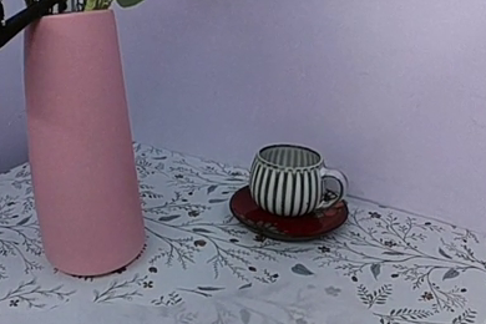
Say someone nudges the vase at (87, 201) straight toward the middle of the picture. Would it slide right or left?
Right.

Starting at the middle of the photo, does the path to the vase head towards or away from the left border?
Towards.

